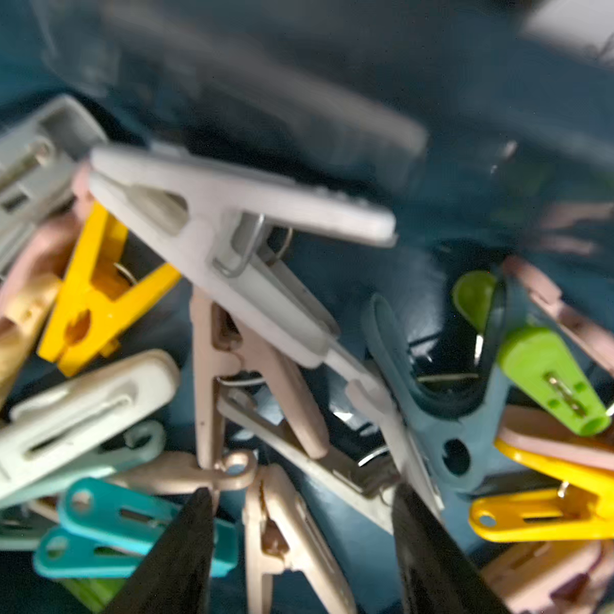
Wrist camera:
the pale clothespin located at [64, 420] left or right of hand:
left
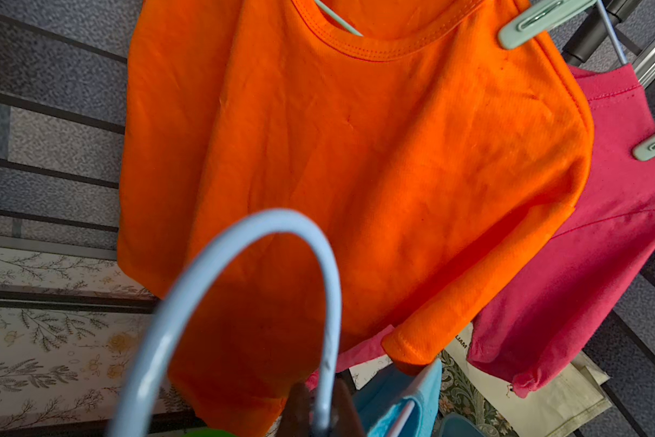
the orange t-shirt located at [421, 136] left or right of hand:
right
